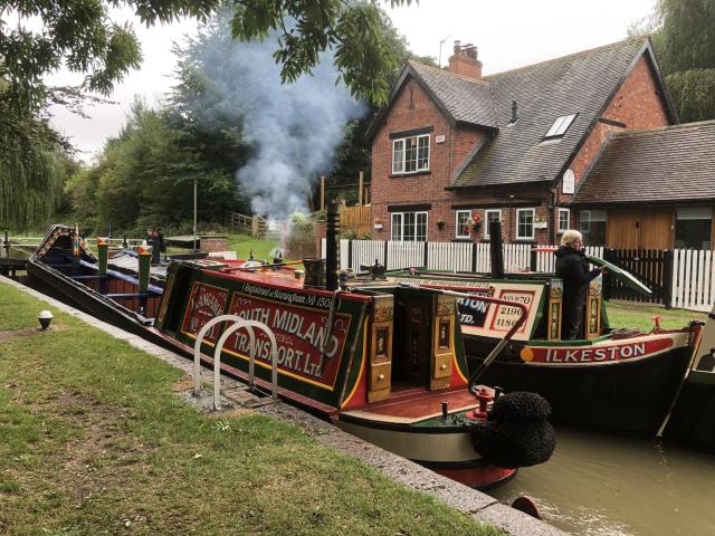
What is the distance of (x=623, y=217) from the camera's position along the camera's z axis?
57.2 ft

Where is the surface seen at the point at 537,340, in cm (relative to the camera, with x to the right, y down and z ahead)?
(210, 84, 692)

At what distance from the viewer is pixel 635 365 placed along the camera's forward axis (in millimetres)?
5961

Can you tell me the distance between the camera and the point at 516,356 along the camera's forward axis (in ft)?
21.7

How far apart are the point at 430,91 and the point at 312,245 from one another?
8975mm

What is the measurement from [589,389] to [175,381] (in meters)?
4.20

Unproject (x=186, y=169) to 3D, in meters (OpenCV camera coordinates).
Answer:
(-10.84, -6.25, 37.50)

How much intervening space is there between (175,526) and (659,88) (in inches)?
882

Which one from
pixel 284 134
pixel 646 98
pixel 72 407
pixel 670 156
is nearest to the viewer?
pixel 72 407

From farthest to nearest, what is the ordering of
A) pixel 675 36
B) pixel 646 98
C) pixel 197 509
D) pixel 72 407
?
pixel 675 36, pixel 646 98, pixel 72 407, pixel 197 509

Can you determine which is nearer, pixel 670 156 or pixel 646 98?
pixel 670 156

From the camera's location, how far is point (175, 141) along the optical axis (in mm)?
37938

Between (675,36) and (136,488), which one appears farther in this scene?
(675,36)

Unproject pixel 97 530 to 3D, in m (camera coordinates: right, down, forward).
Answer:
(-1.28, 1.30, 2.93)

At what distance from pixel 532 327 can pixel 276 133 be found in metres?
30.0

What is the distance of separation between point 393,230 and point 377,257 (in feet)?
8.69

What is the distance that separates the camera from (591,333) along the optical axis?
748 cm

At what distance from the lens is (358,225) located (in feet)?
84.3

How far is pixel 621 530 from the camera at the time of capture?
4.42m

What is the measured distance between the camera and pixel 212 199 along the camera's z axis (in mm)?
37531

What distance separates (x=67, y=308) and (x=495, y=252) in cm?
687

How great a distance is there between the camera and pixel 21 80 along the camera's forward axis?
493 centimetres

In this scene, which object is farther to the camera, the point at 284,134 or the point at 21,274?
the point at 284,134
